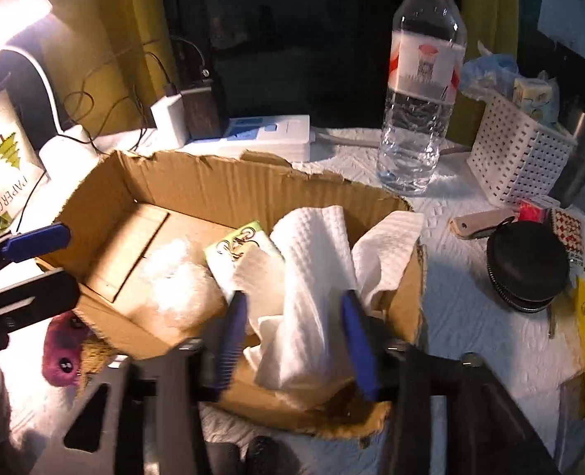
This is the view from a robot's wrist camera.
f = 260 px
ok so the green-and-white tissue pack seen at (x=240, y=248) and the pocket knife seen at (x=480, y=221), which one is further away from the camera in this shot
pocket knife
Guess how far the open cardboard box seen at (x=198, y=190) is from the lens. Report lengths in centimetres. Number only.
19.6
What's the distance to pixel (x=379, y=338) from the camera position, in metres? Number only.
0.081
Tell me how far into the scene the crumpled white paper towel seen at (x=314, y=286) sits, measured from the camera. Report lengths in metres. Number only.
0.115
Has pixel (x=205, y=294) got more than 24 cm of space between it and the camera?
Nope.
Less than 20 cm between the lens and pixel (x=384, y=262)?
Yep.
